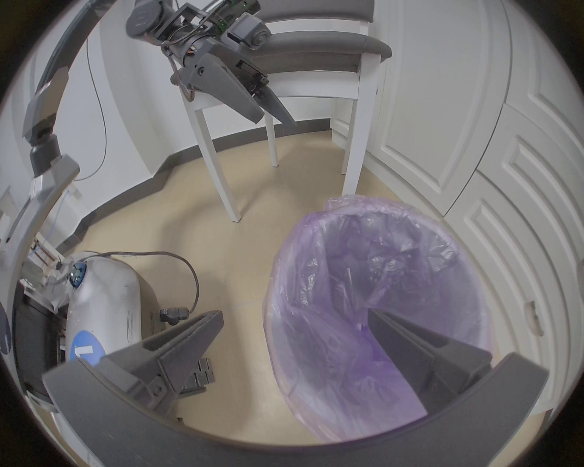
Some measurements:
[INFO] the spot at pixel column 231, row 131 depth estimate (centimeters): 86.1
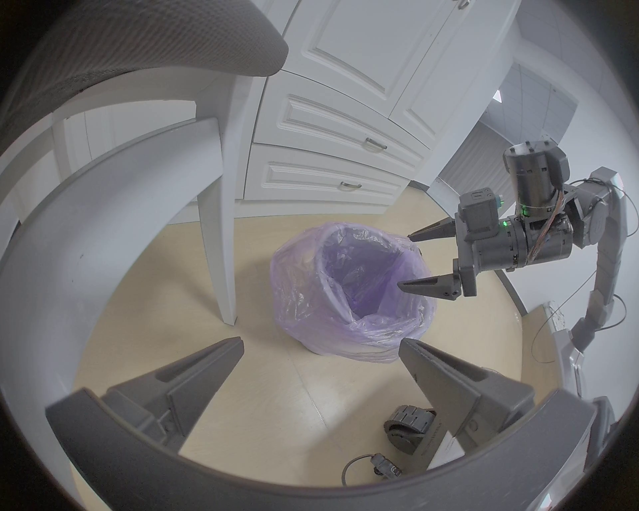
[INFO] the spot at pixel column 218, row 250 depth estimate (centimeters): 16.4
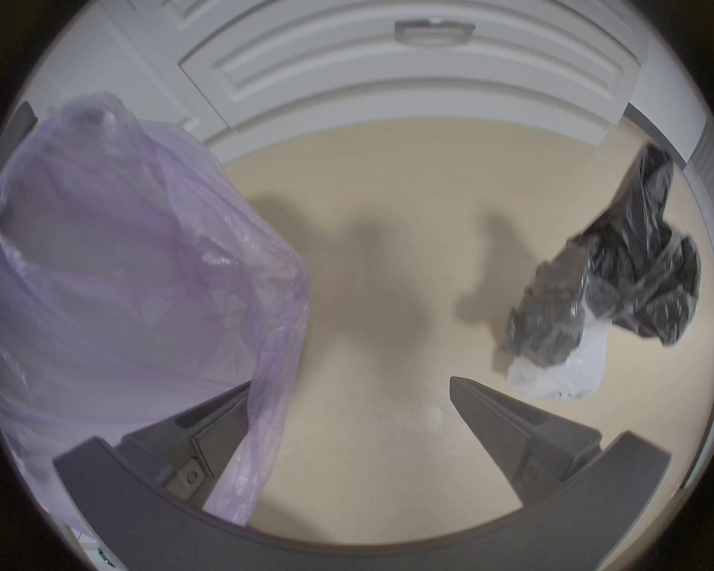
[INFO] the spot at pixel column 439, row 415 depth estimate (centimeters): 15.4
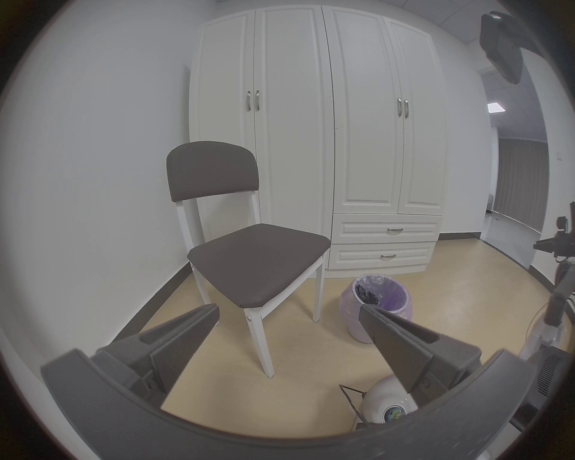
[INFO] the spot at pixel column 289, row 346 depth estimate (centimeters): 56.3
